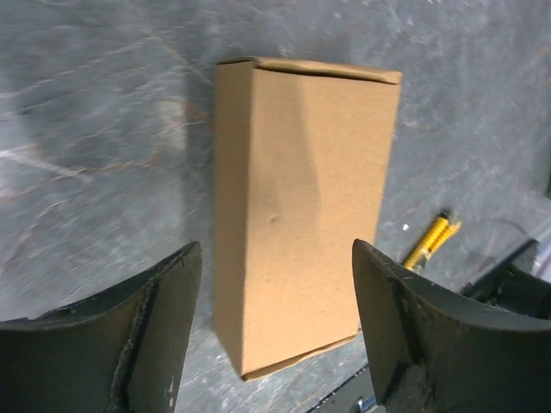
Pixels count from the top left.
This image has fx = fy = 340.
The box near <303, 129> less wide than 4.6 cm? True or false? false
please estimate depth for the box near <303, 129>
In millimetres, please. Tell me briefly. The z-distance from the camera to the box near <303, 129> is 164 mm.
